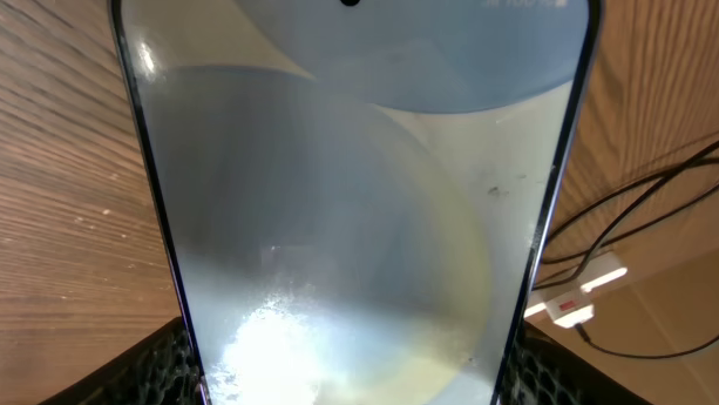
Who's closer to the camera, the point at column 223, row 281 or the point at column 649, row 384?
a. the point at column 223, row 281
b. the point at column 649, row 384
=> a
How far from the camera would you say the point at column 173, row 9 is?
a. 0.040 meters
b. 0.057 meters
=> b
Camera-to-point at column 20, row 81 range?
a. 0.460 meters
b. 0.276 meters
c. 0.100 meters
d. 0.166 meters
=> c
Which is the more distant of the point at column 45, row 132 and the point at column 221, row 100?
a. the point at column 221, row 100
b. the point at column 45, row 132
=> b
